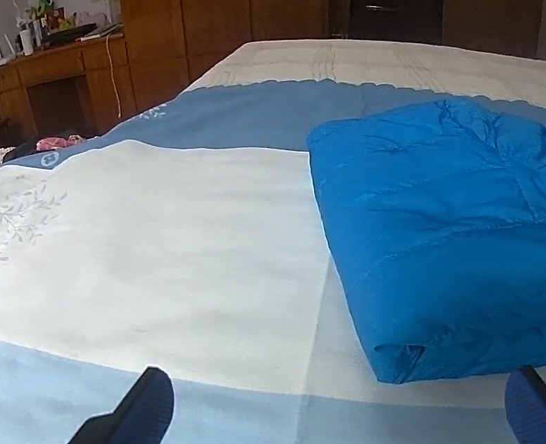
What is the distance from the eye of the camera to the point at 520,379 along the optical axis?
9.2 centimetres

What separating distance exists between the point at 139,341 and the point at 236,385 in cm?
8.5

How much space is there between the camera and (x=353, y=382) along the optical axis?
25.1cm

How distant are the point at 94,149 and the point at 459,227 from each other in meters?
0.52

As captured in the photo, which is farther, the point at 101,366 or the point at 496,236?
the point at 101,366

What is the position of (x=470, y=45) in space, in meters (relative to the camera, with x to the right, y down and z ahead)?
(1.140, -1.094, 2.235)

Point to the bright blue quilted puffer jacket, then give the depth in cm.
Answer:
[477,232], 22.1 cm

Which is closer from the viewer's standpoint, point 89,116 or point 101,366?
point 101,366

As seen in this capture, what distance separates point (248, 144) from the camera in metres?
0.55

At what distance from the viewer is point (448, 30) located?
2218mm

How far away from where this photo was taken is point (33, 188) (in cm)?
51.8

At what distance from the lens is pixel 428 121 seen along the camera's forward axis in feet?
1.07

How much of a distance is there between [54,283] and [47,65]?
8.021ft

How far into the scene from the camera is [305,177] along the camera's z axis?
0.47 meters

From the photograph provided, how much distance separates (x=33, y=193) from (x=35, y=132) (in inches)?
95.13

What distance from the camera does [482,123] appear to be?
0.31 metres

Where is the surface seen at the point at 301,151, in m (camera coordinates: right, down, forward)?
(0.033, -0.086, 0.519)

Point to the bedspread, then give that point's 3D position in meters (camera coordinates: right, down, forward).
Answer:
[127, 246], at (-0.139, 0.021, 0.392)
